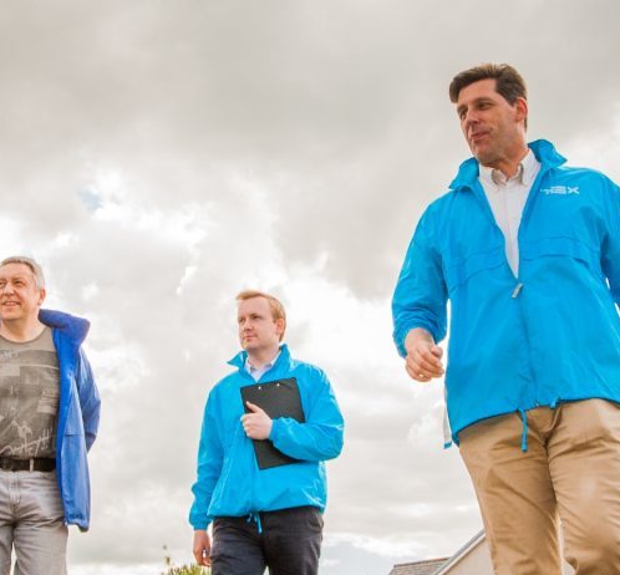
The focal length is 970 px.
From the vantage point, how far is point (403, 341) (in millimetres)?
3656

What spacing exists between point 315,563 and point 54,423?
152cm

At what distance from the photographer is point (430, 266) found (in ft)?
12.6

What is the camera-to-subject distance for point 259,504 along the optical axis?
15.8 ft

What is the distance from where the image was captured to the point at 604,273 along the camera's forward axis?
12.4 ft

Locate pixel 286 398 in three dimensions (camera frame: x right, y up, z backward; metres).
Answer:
(-0.12, -0.60, -5.20)

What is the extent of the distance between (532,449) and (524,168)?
3.68 ft

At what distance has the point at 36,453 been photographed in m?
4.88

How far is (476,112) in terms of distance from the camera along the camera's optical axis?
369cm

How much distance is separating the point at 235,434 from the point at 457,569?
97.9 ft

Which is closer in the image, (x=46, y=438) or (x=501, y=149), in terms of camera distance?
(x=501, y=149)

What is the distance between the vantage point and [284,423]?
493 cm

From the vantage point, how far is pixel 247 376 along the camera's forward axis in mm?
5407

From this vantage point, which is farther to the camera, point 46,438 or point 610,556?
point 46,438

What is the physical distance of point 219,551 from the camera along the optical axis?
15.9 feet

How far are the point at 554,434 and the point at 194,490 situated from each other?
263 centimetres

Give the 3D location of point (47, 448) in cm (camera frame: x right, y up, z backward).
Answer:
(-133, -82, -493)

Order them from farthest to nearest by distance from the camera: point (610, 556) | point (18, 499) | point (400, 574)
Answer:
1. point (400, 574)
2. point (18, 499)
3. point (610, 556)

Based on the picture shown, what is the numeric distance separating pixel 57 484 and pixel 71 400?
0.43 metres

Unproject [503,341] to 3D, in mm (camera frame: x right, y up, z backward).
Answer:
(669, -189, -3363)

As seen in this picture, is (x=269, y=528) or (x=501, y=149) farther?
(x=269, y=528)

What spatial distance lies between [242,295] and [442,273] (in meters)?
1.88

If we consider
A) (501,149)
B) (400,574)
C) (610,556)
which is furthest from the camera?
(400,574)
